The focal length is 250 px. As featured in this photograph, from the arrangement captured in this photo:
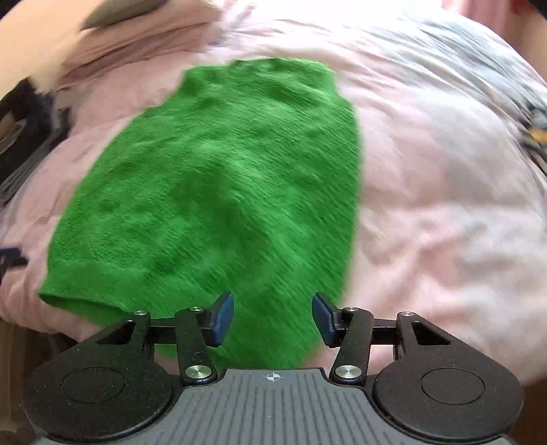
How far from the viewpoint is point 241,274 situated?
0.659 ft

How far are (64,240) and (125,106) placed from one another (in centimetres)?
30.5

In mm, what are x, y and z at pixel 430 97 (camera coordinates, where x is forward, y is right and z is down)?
(283, 234, -210)

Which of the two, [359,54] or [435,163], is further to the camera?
[359,54]

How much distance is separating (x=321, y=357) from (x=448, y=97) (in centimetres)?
39.8

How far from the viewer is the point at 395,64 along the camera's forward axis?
34.8 cm

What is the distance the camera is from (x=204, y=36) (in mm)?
524

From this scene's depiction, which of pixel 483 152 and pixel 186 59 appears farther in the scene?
pixel 186 59

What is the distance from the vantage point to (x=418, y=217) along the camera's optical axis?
0.21 m

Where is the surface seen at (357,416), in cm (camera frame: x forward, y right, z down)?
(4.3, 1.8, 3.8)

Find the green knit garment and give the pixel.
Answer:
[212,192]

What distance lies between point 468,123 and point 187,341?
411 mm

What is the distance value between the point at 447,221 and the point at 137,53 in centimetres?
88.8

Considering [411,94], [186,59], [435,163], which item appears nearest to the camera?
[435,163]

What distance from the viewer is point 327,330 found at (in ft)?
0.31

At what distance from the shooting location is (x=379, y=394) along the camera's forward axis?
48 mm

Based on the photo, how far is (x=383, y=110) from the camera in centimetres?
29.3

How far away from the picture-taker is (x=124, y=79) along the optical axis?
0.48 metres
